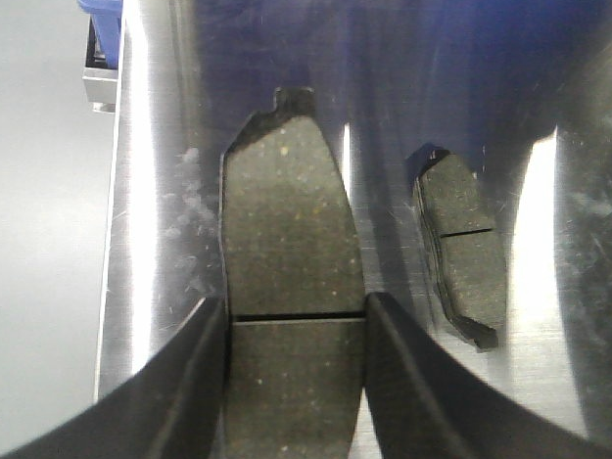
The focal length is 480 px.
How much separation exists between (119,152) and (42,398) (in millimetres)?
879

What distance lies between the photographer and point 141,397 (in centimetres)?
7.5

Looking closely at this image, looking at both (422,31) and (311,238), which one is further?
(422,31)

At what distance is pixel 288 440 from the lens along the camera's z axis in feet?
0.388

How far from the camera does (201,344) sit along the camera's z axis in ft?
0.315

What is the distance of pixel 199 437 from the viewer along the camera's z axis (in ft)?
0.284

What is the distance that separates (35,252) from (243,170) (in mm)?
1068

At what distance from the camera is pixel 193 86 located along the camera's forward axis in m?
0.292

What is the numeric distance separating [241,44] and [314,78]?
0.172 ft

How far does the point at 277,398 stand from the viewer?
118mm

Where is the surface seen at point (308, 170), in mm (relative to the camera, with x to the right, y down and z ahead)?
(1, -14, 118)

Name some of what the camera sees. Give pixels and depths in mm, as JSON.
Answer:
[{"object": "shiny steel table", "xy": [151, 239], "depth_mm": 260}]

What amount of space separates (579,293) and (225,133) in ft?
0.735

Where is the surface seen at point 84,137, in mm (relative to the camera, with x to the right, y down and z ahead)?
(-509, -212, 1104)

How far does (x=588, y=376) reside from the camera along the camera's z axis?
270 mm

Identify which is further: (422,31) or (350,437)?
(422,31)

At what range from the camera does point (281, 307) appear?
0.116m

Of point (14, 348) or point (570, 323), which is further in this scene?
point (14, 348)
